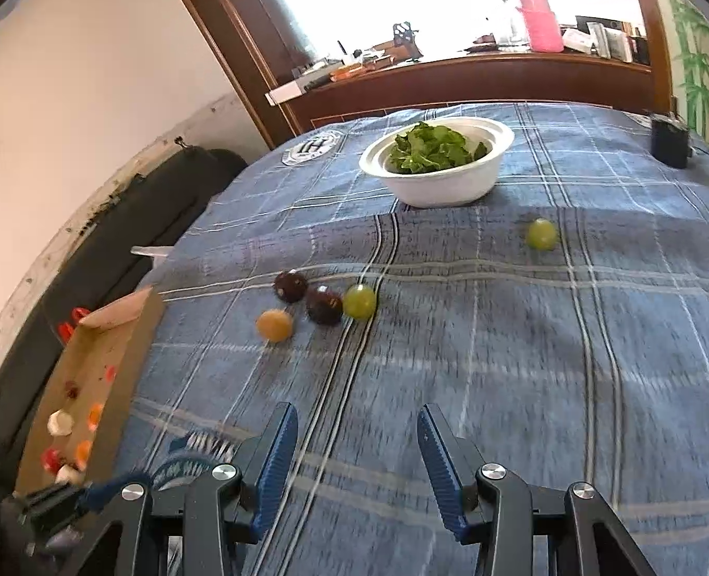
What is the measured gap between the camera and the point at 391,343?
0.200 meters

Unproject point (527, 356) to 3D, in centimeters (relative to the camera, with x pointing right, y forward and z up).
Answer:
(9.7, 15.7, -3.6)

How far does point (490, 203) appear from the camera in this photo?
0.876ft

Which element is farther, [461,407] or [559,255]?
[559,255]

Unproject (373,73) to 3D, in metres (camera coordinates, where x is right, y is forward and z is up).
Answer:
(0.049, 0.729, 0.586)

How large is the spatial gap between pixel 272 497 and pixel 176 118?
1.684 m

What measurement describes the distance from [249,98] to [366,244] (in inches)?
52.95

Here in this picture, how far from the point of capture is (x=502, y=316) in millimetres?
182

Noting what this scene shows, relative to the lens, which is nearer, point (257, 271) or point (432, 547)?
point (432, 547)

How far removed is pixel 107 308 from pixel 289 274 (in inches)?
12.76

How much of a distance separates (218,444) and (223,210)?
0.435m

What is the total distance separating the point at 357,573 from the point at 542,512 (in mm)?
104

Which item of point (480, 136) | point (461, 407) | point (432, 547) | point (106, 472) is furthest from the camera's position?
point (480, 136)

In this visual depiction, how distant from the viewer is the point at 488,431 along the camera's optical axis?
5.40 inches

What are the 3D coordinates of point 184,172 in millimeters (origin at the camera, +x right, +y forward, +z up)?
(-692, 1135, 495)

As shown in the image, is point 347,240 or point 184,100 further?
point 184,100

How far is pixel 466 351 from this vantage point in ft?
0.576

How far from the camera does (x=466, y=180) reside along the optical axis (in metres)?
0.245

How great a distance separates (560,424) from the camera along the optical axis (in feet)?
0.407

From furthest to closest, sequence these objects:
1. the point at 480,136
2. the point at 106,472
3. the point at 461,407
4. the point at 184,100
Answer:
the point at 184,100, the point at 480,136, the point at 106,472, the point at 461,407

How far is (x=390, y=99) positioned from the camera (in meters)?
0.766

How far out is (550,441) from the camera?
121 millimetres

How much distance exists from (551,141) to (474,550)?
0.427m
